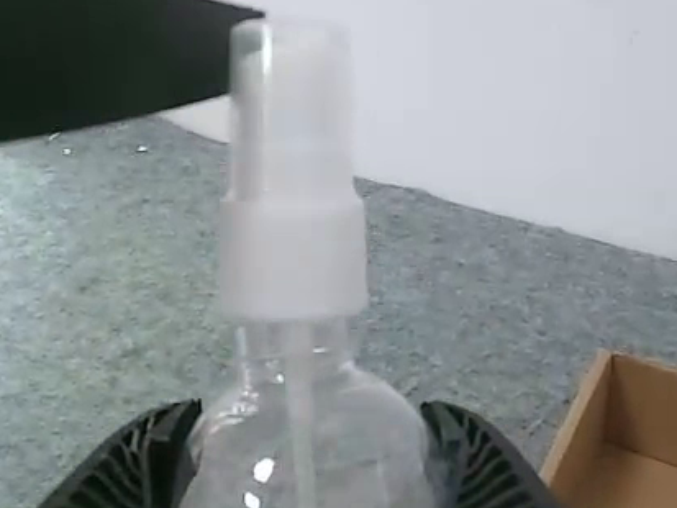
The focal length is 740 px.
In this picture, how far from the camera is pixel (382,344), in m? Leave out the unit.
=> 0.365
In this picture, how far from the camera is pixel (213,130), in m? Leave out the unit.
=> 0.560
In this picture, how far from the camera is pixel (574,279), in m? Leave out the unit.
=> 0.399
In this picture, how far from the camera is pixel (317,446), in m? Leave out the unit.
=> 0.108
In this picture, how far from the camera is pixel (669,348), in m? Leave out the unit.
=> 0.353
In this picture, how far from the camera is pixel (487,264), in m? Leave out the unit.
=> 0.411
